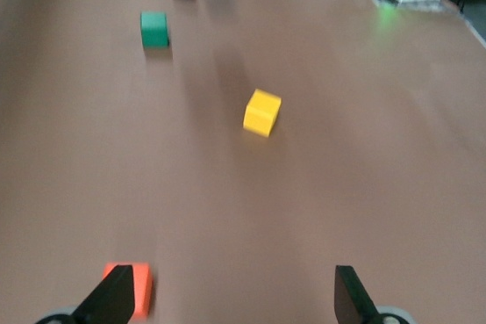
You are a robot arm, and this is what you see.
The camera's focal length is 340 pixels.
the orange cube at x=142, y=271 L/R of the gripper - Left
jaw tips to the orange cube at x=142, y=271 forward along the tool axis - 22.9 cm
